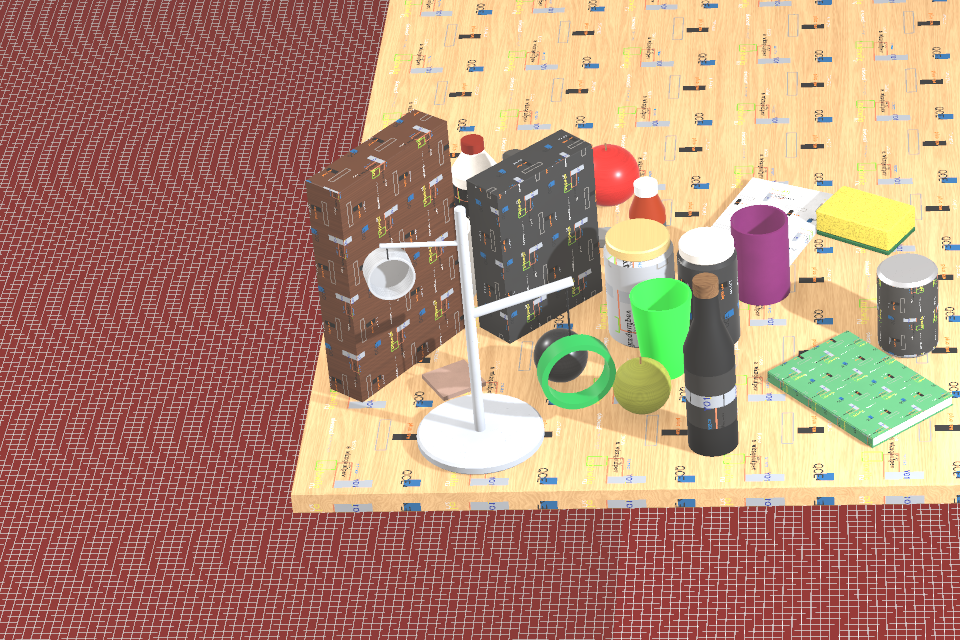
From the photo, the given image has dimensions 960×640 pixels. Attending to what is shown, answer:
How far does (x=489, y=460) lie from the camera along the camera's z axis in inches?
170.59

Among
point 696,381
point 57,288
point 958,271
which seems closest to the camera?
point 696,381

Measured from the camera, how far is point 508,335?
14.931 feet

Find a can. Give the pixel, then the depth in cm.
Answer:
[907, 305], 441.8 cm

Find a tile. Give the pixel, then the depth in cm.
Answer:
(450, 380), 449.1 cm

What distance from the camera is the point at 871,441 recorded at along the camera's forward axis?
4314mm

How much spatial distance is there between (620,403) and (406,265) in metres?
0.33

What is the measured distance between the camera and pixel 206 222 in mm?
6439

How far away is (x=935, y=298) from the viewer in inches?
174.59

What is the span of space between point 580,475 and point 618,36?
1.04 m

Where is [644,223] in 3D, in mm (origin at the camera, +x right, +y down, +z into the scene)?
(202, -119, 4500)

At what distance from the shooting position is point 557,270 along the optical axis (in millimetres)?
4565

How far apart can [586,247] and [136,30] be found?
8.591 ft

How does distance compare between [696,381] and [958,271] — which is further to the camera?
[958,271]

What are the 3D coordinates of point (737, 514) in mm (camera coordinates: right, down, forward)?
(395, 298, 5617)

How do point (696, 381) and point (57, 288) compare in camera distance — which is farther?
point (57, 288)

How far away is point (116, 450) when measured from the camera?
588.4 cm

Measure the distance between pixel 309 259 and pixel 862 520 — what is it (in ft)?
3.98

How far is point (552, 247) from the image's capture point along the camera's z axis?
4.54m
